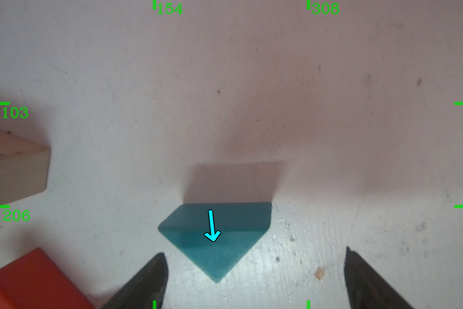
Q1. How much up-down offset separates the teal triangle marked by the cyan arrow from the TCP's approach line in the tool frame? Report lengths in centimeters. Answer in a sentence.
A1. On the wrist cam picture, the teal triangle marked by the cyan arrow is away from where the fingers aim, vertically, by 0.2 centimeters up.

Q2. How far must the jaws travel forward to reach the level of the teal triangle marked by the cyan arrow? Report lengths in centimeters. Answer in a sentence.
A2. Projected onto the approach axis, the distance from the fingertips to the teal triangle marked by the cyan arrow comes to 1.1 centimeters.

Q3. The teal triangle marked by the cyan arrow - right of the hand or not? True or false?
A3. False

